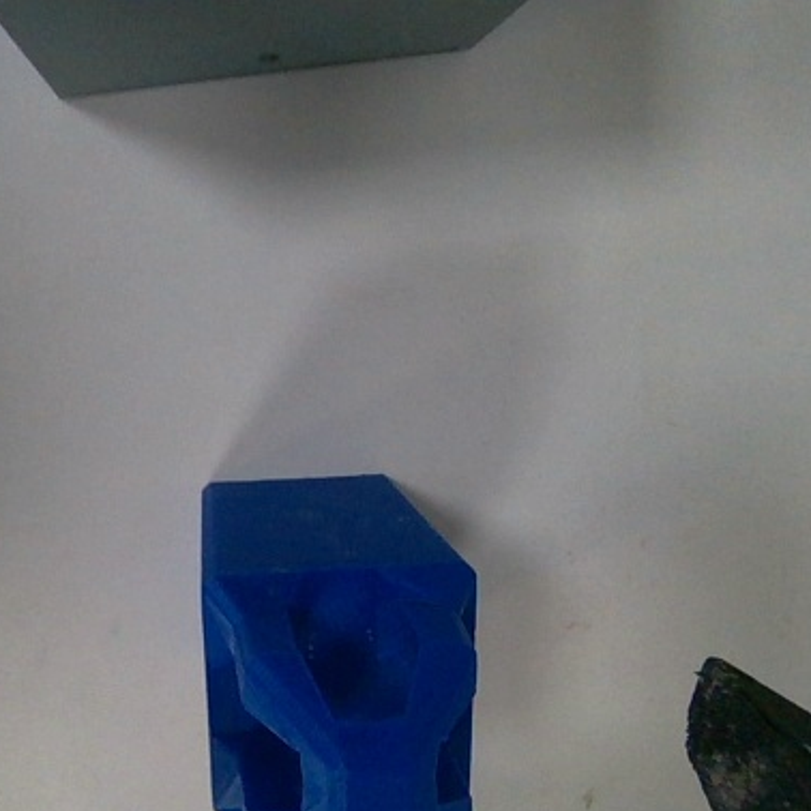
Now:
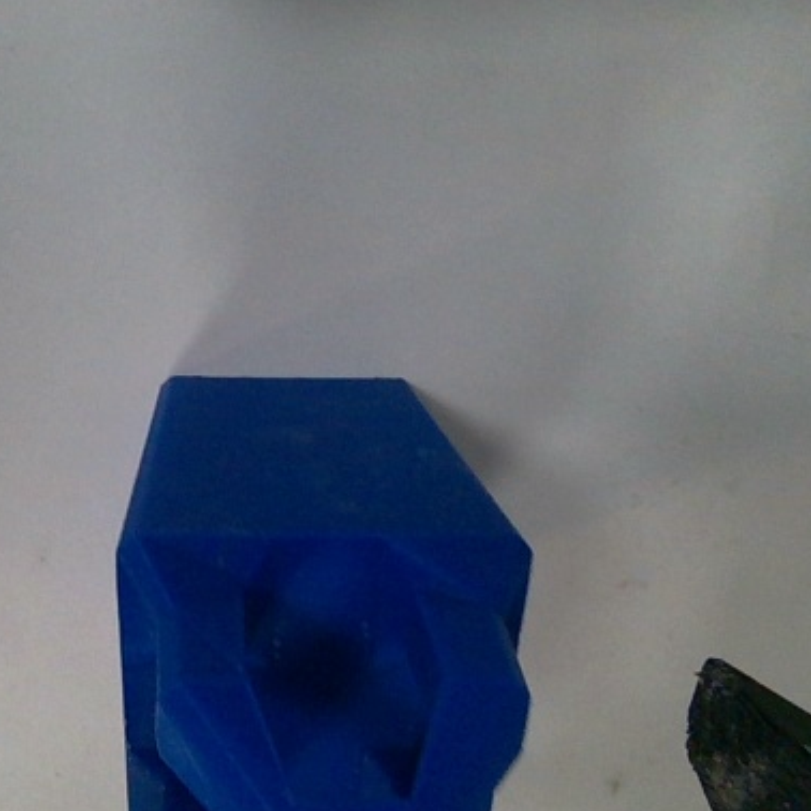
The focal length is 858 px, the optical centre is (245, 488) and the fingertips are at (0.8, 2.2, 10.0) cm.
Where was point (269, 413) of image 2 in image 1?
[287, 502]
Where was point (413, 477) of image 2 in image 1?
[394, 533]
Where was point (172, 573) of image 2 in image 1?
[239, 598]
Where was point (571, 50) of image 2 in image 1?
[482, 235]
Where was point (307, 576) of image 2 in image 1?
[329, 599]
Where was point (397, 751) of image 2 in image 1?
[396, 702]
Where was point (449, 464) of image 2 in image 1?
[419, 525]
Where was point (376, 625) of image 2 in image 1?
[376, 631]
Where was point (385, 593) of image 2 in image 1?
[376, 603]
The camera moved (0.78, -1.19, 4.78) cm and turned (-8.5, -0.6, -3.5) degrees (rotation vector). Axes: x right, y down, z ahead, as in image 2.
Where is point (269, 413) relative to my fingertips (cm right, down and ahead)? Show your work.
Same point in image 1: (287, 502)
Lens distortion: small
With the camera's turn undone = (287, 502) rotated by (8.5, 0.6, 3.5) degrees = (299, 377)
Disparity in y = 377 - 413 = -36 px
Pixels from centre = 377 - 488 = -111 px
Depth = (focal length · move down - pixels from centre · move ahead) / disparity = (858 · (-1.19) - (-111) · 4.78) / (-36) = (-1021.02 - (-530.58)) / (-36) = -490.44 / (-36) = 13.6 cm
Right of the camera = (x - centre x) · depth / focal length = (269 - 245) · 13.6 / 858 = 0.4 cm
Down from the camera = (y - centre y) · depth / focal length = (413 - 488) · 13.6 / 858 = -1.2 cm
From the fingertips = (right, down, depth) - fingertips = (0.4, -1.2, 13.6) - (0.8, 2.2, 10.0) = (-0.4, -3.4, 3.6) cm
Would closing now pinch that exact spot? no
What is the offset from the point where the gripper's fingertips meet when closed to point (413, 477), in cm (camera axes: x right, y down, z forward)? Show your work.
Same point in image 1: (394, 533)
Lens distortion: small
With the camera's turn undone = (394, 533) rotated by (8.5, 0.6, 3.5) degrees = (405, 415)
Disparity in y = 415 - 477 = -62 px
Pixels from centre = 415 - 488 = -73 px
Depth = (focal length · move down - pixels from centre · move ahead) / disparity = (858 · (-1.19) - (-73) · 4.78) / (-62) = (-1021.02 - (-348.94)) / (-62) = -672.08 / (-62) = 10.8 cm
Right of the camera = (x - centre x) · depth / focal length = (413 - 245) · 10.8 / 858 = 2.1 cm
Down from the camera = (y - centre y) · depth / focal length = (477 - 488) · 10.8 / 858 = -0.1 cm
From the fingertips = (right, down, depth) - fingertips = (2.1, -0.1, 10.8) - (0.8, 2.2, 10.0) = (1.3, -2.3, 0.8) cm
Would closing now pinch that exact spot? no
